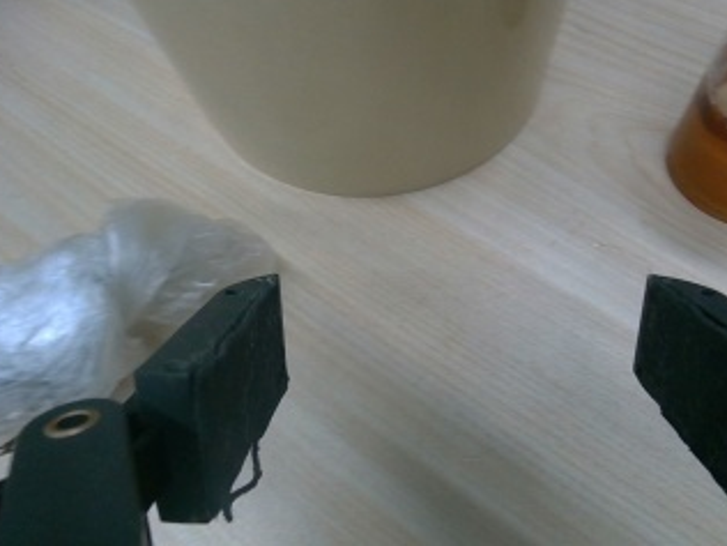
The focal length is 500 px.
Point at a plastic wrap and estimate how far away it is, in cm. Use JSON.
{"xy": [49, 321], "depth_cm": 10.3}
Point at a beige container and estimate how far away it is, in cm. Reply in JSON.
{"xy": [364, 91], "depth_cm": 12.7}
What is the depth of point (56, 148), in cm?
17.9
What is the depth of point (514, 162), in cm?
17.2
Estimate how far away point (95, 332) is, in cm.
10.5
